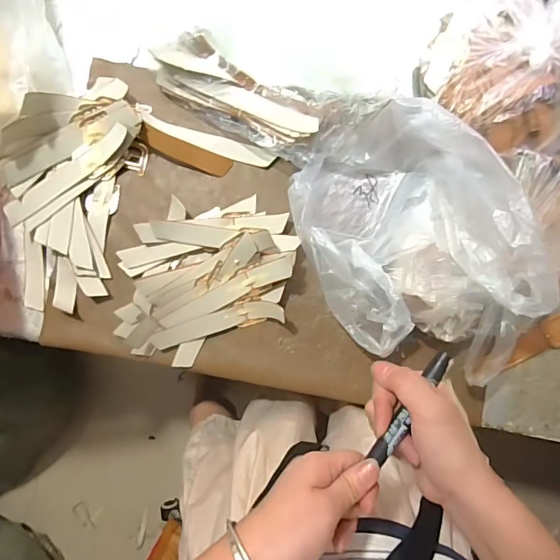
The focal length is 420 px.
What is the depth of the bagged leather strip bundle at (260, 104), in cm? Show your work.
Opposite edges: (152, 48), (329, 133)
Physical size ≈ 29.4 cm
Apparent size = √((329 − 152)² + (133 − 48)²) = 196 px
Depth = focal length × physical size ÷ apparent size = 420 × 29.4 ÷ 196 = 63.0 cm
